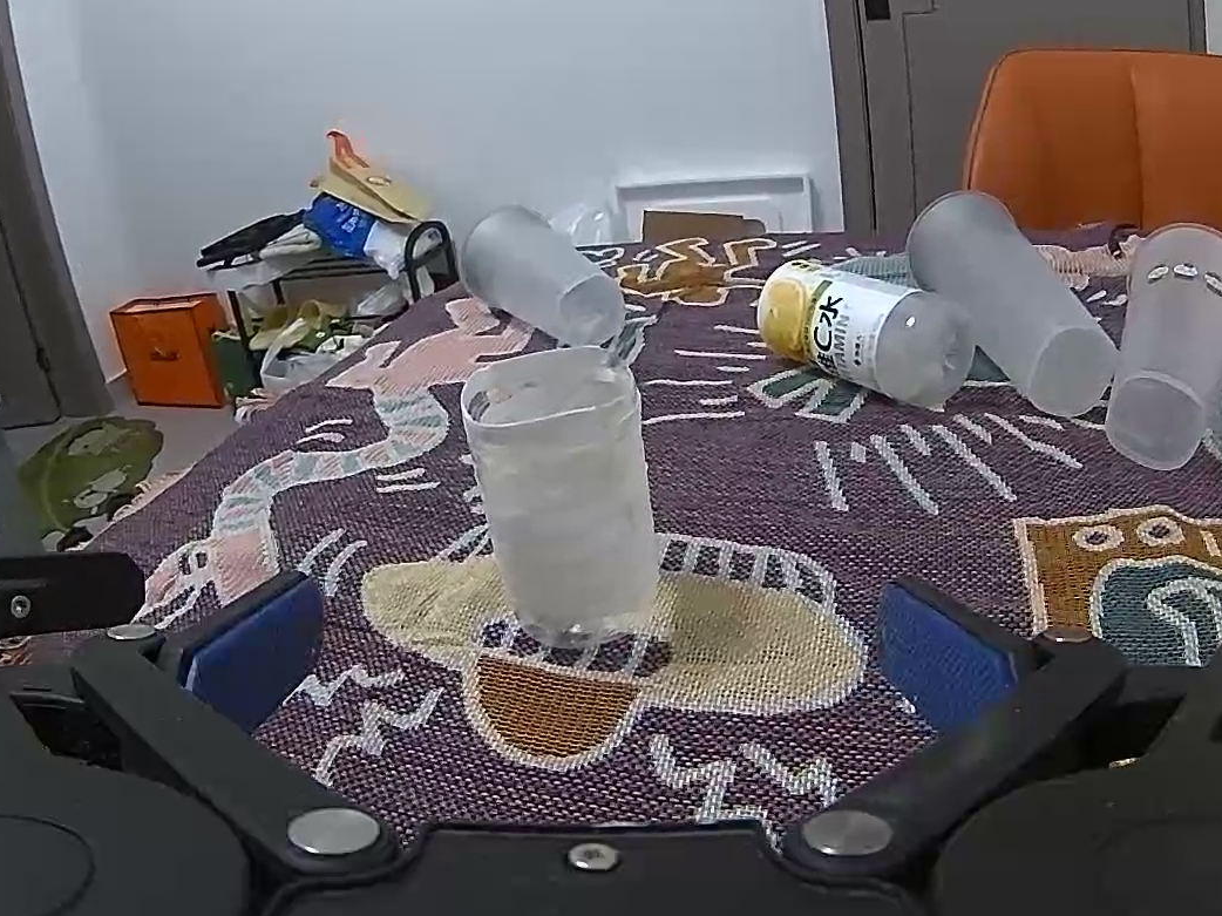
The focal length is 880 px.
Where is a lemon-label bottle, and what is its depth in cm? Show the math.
Pixel: (868, 326)
Endpoints: (848, 381), (880, 280)
Apparent size = sqrt((880 - 848)^2 + (381 - 280)^2) = 106 px
Physical size: about 5.9 cm
Depth = focal length * physical size / apparent size = 880 * 5.9 / 106 = 49.0 cm
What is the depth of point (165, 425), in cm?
247.4
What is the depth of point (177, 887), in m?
0.046
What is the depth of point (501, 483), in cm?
30.4
